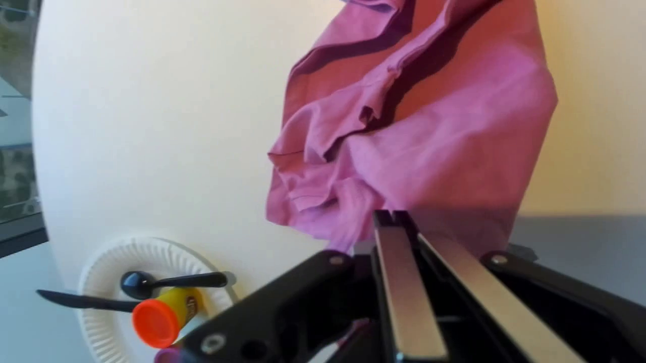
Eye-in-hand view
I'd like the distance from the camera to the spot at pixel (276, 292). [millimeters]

100

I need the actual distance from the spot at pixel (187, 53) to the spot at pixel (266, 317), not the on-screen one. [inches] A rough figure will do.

13

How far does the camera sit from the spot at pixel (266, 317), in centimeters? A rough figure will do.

9

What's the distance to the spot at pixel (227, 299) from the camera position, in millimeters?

398

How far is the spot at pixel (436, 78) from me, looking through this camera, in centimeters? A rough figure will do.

27

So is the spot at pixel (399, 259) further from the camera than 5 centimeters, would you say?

yes

